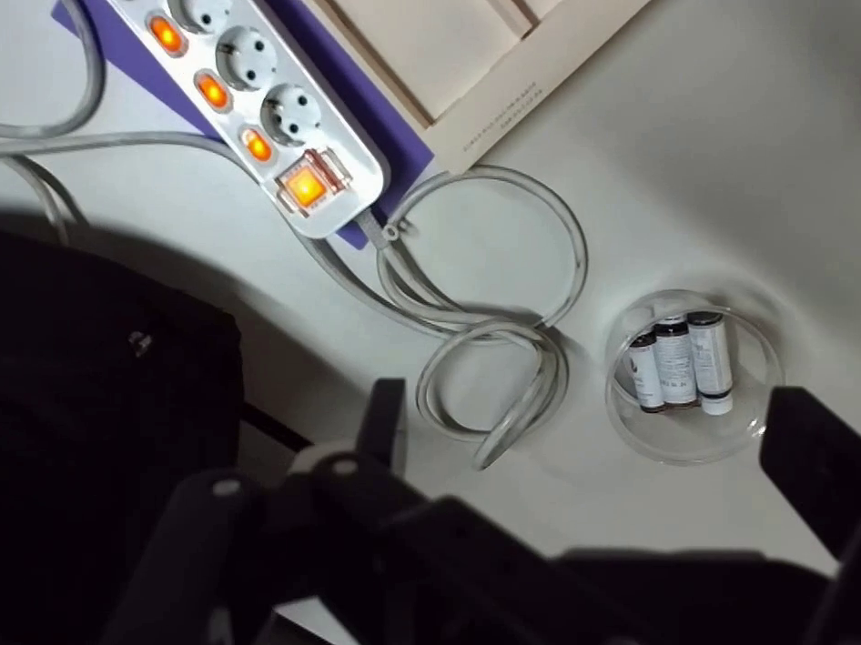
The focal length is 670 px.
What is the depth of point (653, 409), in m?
0.505
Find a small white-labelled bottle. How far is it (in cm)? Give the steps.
Position in the image: (673, 339)
Edge pixels: (669, 318), (680, 406)
Span in the image = sqrt((680 - 669)^2 + (406 - 318)^2) = 89 px
Real span: about 6.6 cm
Distance = focal length * real span / span in the image = 670 * 6.6 / 89 = 49.7 cm
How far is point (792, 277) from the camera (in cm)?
49.3
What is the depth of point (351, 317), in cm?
51.6
